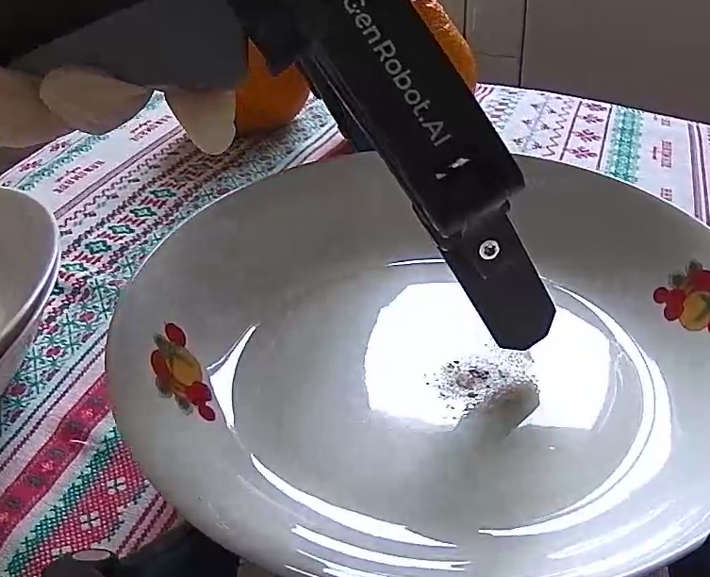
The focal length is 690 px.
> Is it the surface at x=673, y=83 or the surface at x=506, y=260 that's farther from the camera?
The surface at x=673, y=83
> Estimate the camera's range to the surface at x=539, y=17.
37.7 inches
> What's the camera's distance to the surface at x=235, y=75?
7.3 inches
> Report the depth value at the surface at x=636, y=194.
7.9 inches
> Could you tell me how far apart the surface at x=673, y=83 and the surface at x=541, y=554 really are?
38.8 inches
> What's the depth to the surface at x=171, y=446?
5.6 inches
